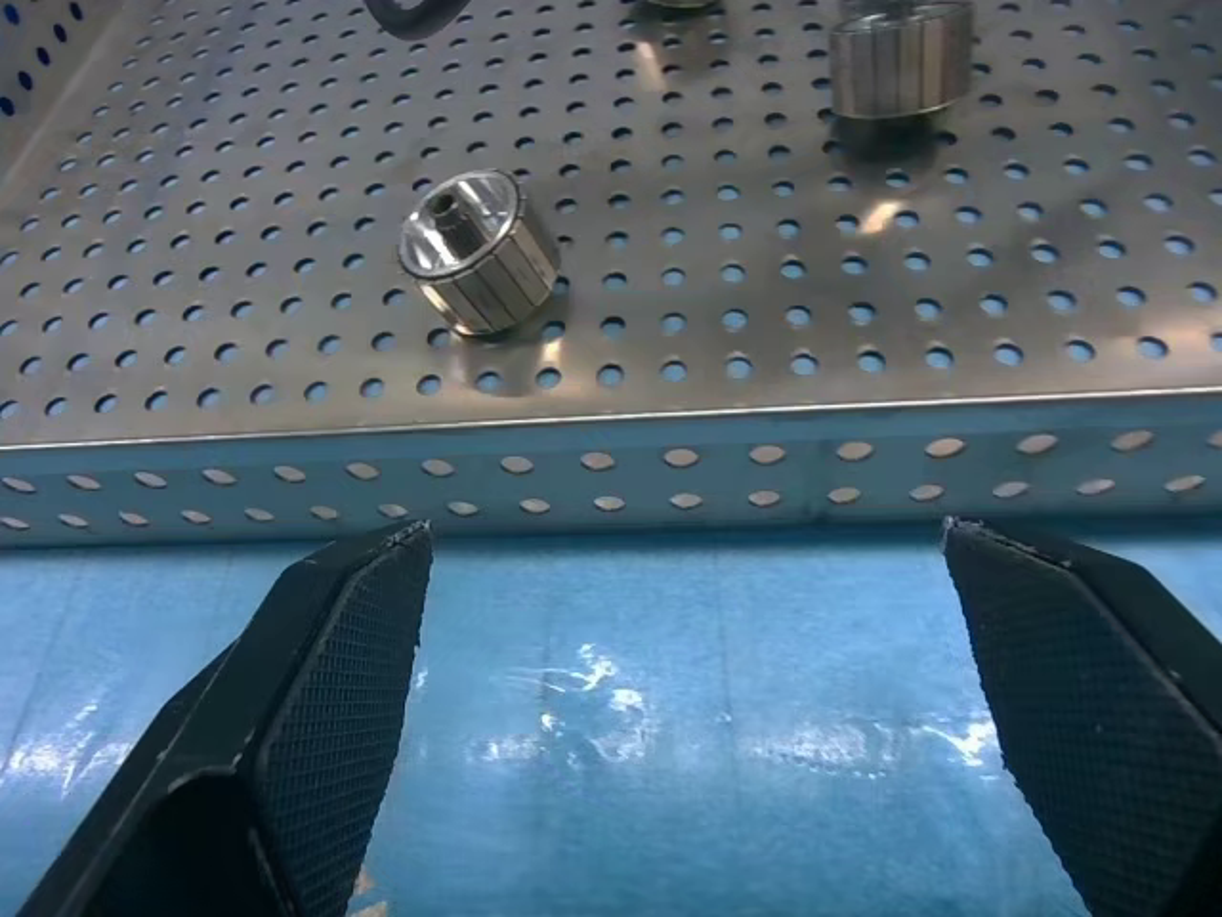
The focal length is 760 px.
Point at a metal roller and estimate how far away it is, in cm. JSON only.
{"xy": [478, 249], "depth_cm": 17.8}
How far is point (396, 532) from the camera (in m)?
0.09
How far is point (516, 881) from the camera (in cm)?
16.5
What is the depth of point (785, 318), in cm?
18.1
